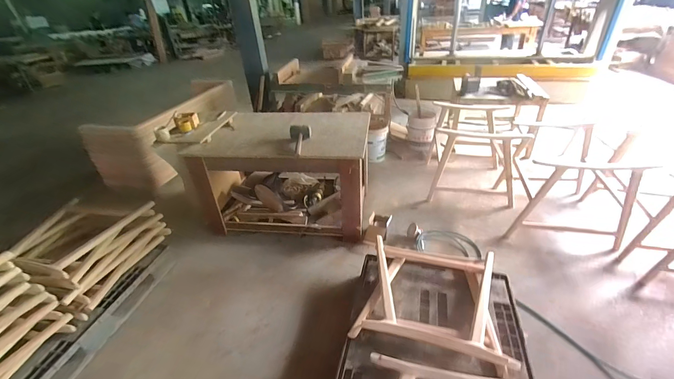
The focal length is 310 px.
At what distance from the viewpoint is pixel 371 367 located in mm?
1289

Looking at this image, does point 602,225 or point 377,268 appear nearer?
point 377,268

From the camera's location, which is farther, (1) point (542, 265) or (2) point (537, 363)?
(1) point (542, 265)

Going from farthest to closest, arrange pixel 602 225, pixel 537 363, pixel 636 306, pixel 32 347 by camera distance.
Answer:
pixel 602 225
pixel 636 306
pixel 537 363
pixel 32 347

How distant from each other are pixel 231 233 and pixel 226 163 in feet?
1.79

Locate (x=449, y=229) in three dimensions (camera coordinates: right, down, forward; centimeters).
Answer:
(82.0, 29.6, 224.0)

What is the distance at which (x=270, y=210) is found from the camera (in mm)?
2195

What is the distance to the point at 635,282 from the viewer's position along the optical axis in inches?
69.42

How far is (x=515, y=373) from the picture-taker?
125.4 cm

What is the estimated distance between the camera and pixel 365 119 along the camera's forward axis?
212.0cm

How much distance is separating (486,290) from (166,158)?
198.2 cm

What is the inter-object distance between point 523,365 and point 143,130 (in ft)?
8.36

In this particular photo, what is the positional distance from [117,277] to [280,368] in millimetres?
960

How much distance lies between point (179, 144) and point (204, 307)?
38.04 inches

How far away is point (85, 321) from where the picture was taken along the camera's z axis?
1416 mm

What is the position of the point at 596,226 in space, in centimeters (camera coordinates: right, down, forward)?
(168.5, 24.0, 198.5)

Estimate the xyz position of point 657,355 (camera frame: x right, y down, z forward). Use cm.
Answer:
(150.2, 78.0, 143.7)

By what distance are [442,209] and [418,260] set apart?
0.74m

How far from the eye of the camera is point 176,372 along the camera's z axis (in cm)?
136.8

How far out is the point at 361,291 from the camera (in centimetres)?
163.7

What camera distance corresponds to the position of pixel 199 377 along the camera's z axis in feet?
4.53

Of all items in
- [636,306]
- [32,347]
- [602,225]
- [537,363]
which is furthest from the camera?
[602,225]

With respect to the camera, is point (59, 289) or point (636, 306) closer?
point (59, 289)
